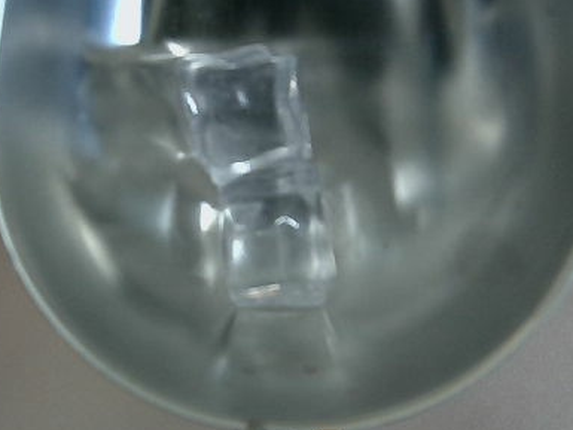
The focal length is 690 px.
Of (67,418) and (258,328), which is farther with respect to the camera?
(67,418)

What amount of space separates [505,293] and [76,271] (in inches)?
4.48

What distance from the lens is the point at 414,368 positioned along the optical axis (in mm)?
167

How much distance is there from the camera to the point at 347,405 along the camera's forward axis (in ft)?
0.474

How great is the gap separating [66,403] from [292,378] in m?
0.268

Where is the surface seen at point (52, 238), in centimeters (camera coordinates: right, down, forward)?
(-5.8, 0.6, 16.8)

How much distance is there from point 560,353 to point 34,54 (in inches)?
13.75

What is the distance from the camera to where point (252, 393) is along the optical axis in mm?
144

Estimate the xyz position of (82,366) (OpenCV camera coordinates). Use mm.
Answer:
(-112, 84, 372)

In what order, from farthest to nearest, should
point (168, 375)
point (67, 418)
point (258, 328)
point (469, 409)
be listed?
point (469, 409)
point (67, 418)
point (258, 328)
point (168, 375)

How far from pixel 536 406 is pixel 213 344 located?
316 mm

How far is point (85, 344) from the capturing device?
151 mm

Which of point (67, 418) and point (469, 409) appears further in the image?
point (469, 409)

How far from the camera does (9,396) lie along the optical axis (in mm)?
371

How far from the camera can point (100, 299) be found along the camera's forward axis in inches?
6.55

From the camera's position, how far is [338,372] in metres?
0.158

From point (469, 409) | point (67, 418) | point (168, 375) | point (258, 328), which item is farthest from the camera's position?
point (469, 409)

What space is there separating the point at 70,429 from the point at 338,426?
0.950 feet

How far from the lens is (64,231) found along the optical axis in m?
0.172

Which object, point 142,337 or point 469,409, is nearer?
point 142,337

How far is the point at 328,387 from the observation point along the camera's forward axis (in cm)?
15.0

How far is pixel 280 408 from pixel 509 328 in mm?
75

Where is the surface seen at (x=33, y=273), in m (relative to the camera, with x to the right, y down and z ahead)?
(-0.059, 0.014, 0.156)
